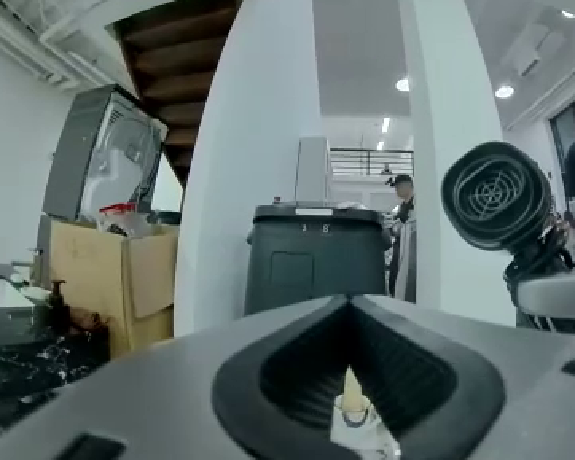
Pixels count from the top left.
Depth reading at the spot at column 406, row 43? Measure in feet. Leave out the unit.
2.3
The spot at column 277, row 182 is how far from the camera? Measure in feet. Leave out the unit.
5.7
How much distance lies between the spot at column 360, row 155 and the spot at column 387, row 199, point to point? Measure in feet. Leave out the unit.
5.3
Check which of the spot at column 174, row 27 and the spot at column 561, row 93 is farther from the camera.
spot at column 561, row 93
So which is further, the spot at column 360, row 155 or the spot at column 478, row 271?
spot at column 360, row 155
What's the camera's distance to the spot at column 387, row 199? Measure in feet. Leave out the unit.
18.6
